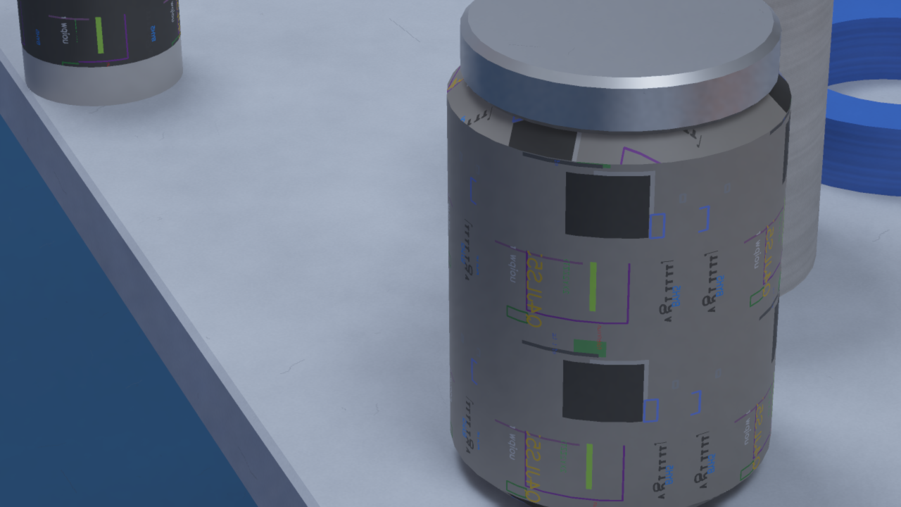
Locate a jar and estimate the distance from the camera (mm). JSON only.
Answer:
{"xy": [615, 246], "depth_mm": 583}

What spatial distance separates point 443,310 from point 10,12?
29.4 cm

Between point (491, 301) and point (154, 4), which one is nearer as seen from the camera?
point (491, 301)

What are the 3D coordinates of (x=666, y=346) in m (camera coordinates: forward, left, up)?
(0.597, -0.053, -0.023)

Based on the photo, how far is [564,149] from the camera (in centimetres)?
57.6

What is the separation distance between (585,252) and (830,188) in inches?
9.18

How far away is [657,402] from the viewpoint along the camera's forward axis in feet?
1.982

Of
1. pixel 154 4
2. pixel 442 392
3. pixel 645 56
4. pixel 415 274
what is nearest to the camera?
pixel 645 56

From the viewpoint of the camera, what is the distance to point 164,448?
238.1 cm

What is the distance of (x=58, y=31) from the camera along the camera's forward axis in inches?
33.48

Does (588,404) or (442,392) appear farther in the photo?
(442,392)

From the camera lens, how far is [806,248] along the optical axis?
0.737 metres

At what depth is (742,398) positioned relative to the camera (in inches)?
24.35

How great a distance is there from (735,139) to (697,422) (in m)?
0.077

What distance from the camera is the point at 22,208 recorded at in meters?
2.851

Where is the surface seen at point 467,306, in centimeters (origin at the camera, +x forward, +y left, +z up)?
(61.7, -0.4, -1.4)

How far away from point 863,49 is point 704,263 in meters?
0.302

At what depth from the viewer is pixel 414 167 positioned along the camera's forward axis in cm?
81.5
